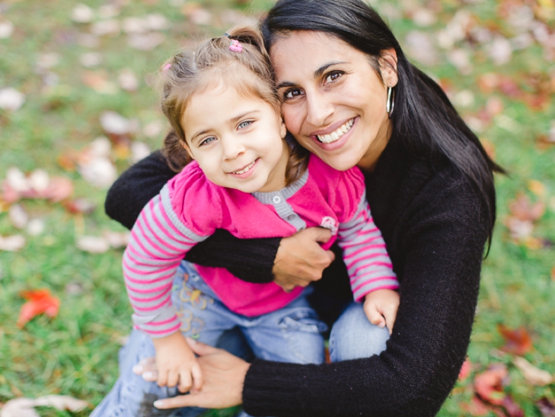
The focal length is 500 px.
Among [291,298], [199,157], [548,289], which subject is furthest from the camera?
[548,289]

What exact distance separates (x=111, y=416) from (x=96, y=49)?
3011mm

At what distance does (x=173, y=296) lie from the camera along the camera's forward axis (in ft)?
6.12

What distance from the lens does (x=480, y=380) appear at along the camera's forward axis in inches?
83.0

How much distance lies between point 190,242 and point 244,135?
0.38 metres

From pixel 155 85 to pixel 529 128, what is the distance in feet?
9.56

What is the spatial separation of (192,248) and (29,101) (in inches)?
88.8

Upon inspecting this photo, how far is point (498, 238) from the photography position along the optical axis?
2784mm

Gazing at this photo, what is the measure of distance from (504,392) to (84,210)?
218cm

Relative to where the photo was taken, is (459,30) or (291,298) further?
(459,30)

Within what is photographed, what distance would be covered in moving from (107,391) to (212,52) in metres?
1.38

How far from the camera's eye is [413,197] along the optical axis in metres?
1.64

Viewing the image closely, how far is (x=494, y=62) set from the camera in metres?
4.13

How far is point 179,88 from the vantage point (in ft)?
4.57

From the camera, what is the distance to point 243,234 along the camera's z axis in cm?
159

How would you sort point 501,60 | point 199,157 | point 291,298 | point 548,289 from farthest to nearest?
1. point 501,60
2. point 548,289
3. point 291,298
4. point 199,157

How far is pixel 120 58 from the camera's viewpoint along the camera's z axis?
3.80m

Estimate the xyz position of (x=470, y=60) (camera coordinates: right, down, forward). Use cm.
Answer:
(159, -121, 415)

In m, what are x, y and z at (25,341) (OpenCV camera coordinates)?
(-1.04, 0.55, 2.09)

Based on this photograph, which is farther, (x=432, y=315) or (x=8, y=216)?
(x=8, y=216)

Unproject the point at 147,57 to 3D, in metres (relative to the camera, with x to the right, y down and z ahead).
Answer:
(-1.01, -1.17, 3.90)

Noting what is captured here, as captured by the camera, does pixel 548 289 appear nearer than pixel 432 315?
No

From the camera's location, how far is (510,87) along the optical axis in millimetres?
3840
